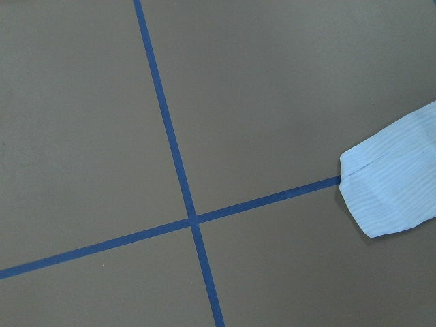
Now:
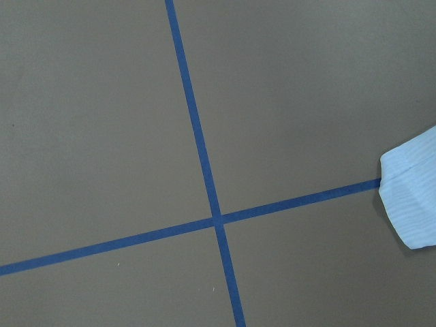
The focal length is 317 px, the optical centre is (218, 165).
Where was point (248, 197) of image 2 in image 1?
[221, 198]
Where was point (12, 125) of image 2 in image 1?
[3, 143]
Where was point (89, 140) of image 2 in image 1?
[74, 153]
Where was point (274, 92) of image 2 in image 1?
[241, 102]
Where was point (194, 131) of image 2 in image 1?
[169, 141]
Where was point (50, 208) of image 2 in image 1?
[40, 217]
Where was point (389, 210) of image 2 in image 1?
[349, 204]
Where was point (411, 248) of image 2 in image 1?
[371, 237]
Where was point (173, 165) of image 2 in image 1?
[151, 172]
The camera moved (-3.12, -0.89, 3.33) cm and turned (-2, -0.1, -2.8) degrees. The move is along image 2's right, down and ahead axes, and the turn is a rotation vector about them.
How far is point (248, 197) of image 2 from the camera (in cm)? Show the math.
In image 1: (221, 198)
Lens distortion: small
Without the rotation = (221, 198) rotated by (2, 0.1, 2.8) degrees = (220, 187)
Parallax in x = 220 - 248 = -28 px
Pixels from centre = 220 - 218 = 2 px
Depth = (focal length * move right - pixels from centre * move ahead) / parallax = (317 * (-3.12) - 2 * 3.33) / (-28) = (-989.04 - 6.66) / (-28) = -995.7 / (-28) = 35.6 cm
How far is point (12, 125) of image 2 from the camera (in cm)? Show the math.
In image 1: (3, 143)
Lens distortion: small
Without the rotation = (3, 143) rotated by (2, 0.1, 2.8) degrees = (5, 121)
Parallax in x = 5 - 12 = -7 px, too small to triangulate
Depth ~ 36.9 cm
